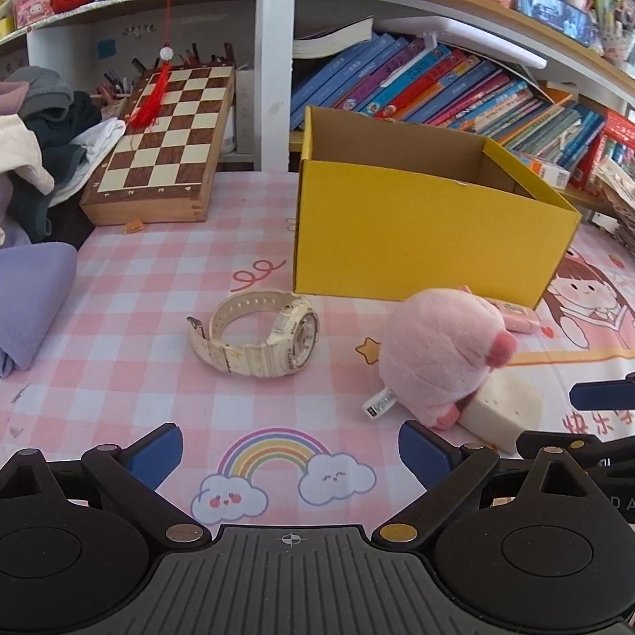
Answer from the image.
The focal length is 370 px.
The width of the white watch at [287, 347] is 8.8 cm.
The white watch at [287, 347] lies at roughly 22.1 cm from the camera.
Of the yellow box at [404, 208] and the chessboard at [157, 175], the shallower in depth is the yellow box.
